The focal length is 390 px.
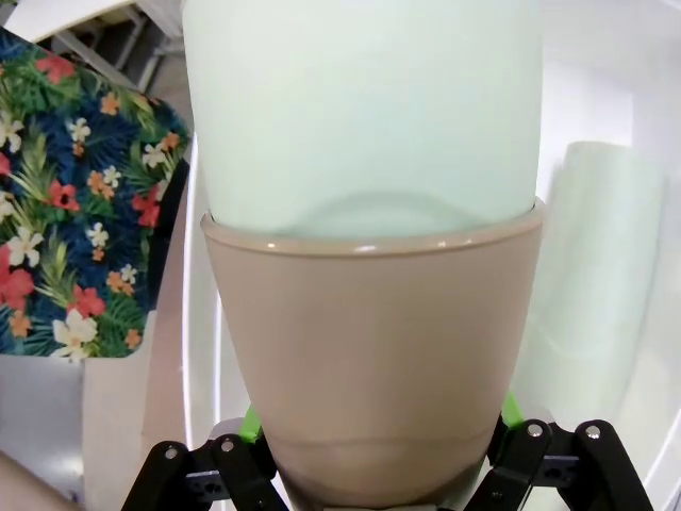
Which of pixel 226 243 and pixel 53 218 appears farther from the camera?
pixel 53 218

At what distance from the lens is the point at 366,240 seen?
0.06 metres

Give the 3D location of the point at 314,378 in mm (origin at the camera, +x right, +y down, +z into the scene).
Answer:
(-5, 22, 69)

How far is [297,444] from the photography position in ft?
0.27

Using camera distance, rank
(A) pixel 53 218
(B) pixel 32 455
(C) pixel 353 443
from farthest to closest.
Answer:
(B) pixel 32 455 > (A) pixel 53 218 > (C) pixel 353 443

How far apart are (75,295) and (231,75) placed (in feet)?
1.61

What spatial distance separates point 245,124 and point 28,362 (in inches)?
98.28

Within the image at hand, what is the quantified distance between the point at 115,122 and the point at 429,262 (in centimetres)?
50.2

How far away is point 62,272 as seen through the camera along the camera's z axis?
39.4 centimetres

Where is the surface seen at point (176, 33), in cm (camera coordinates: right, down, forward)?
(-85.7, -118.3, 162.9)

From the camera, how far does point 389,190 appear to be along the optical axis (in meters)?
0.06

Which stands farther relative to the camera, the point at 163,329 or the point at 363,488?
the point at 163,329

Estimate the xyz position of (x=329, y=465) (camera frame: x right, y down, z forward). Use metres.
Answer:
(-0.003, 0.047, 0.081)

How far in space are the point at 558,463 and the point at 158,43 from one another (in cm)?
247.1

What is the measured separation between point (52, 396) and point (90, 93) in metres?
1.98

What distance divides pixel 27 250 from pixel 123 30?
2370mm

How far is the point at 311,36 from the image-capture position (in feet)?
0.15

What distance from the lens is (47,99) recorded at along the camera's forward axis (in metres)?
0.33

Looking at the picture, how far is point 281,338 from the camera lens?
67mm

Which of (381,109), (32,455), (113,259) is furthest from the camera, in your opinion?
(32,455)

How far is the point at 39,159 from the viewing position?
34.0 centimetres

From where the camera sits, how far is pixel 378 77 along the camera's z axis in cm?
4.9

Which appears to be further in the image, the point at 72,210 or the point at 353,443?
the point at 72,210
